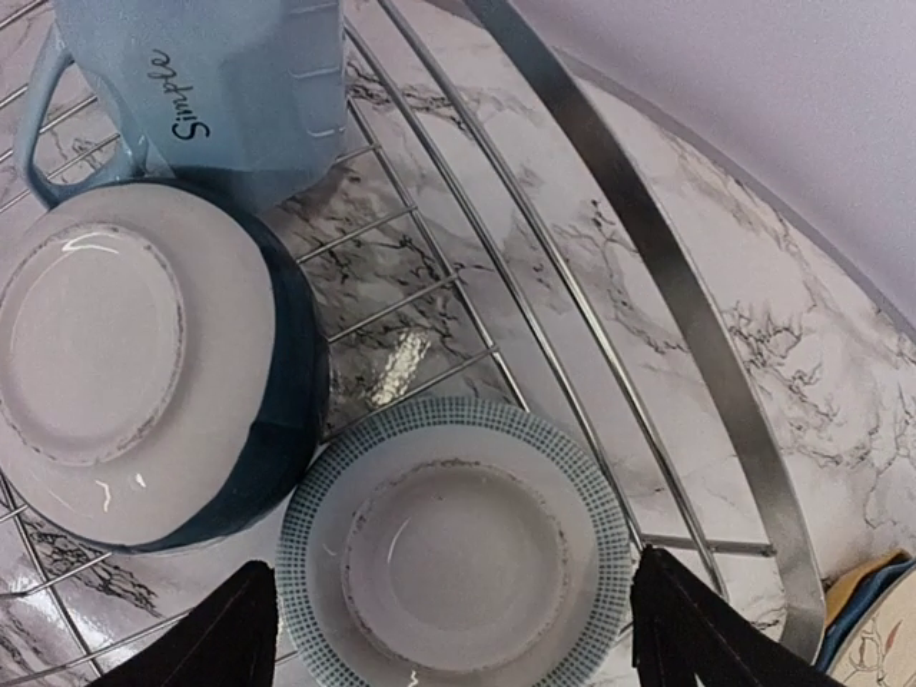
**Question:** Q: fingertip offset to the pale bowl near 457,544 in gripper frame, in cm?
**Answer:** Head 0.1 cm right, 0.7 cm up and 0.7 cm forward.

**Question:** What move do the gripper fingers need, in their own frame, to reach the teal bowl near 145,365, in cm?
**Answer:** 6.5 cm left, 4.3 cm up and 1.8 cm forward in the gripper frame.

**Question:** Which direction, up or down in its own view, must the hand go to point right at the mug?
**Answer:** The answer is up.

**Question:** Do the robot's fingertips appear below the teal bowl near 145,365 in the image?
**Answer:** Yes.

